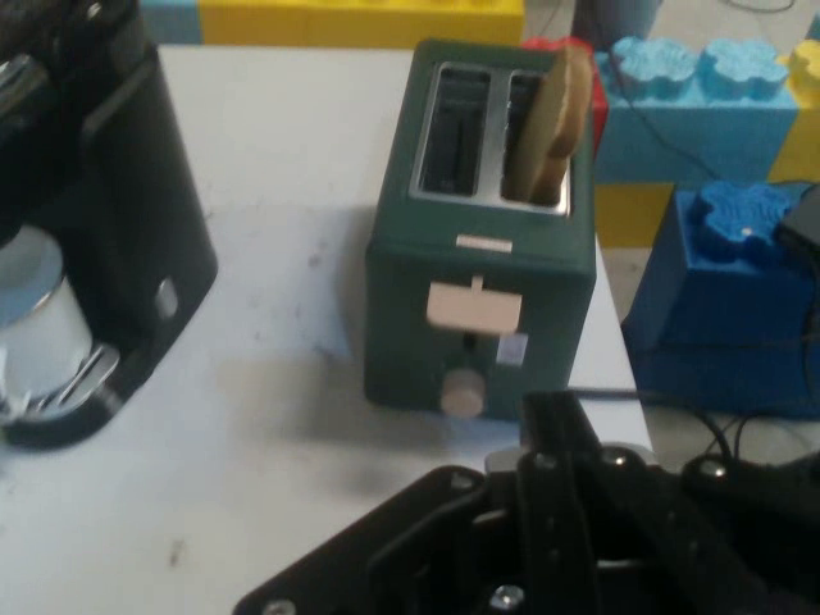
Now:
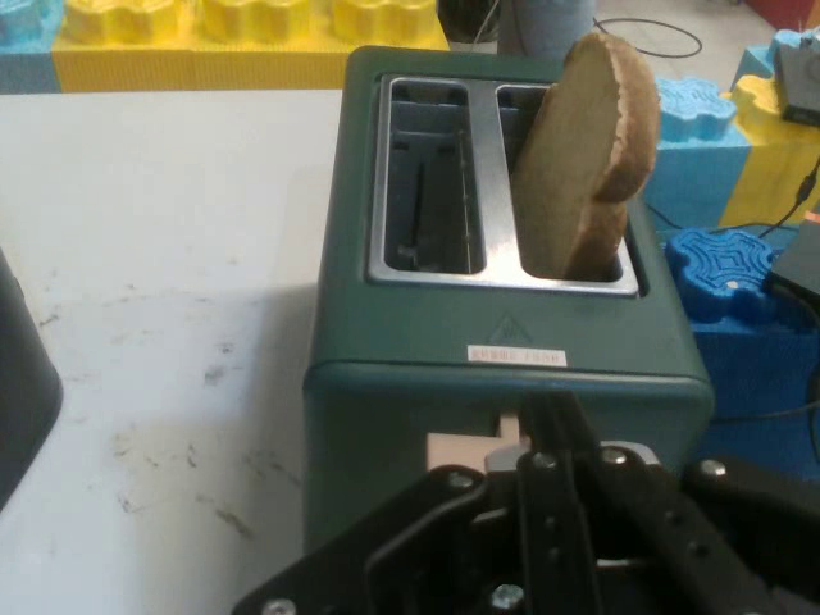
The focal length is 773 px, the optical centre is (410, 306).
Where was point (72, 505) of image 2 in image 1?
[224, 332]
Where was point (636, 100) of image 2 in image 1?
[574, 96]
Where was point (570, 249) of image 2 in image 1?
[532, 184]
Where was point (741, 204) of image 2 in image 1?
[788, 162]
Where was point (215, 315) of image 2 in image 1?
[316, 222]
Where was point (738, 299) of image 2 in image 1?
[749, 244]
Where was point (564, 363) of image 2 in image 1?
[510, 249]
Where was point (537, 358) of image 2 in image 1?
[495, 245]
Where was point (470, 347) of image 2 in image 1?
[458, 237]
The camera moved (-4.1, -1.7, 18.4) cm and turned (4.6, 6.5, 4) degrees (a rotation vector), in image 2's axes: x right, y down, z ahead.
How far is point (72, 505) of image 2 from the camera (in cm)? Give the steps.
Match in image 1: (224, 332)
Lens distortion: small
With the camera's turn undone = (224, 332) rotated by (-4.6, -6.5, -4) degrees = (131, 413)
Disparity in y = 413 − 505 = -92 px
Pixels from centre = 413 − 306 = 107 px
Depth = (focal length × move down − pixels from centre × move ahead) / disparity = (773 × (-1.7) − 107 × 18.4) / (-92) = (-1314.1 − 1968.8) / (-92) = -3282.9 / (-92) = 35.7 cm
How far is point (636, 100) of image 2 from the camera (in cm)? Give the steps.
Match in image 1: (574, 96)
Lens distortion: small
With the camera's turn undone = (574, 96) rotated by (-4.6, -6.5, -4) degrees = (470, 157)
Disparity in x = 470 − 636 = -166 px
Pixels from centre = 470 − 410 = 60 px
Depth = (focal length × move right − pixels from centre × move ahead) / disparity = (773 × (-4.1) − 60 × 18.4) / (-166) = (-3169.3 − 1104) / (-166) = -4273.3 / (-166) = 25.7 cm
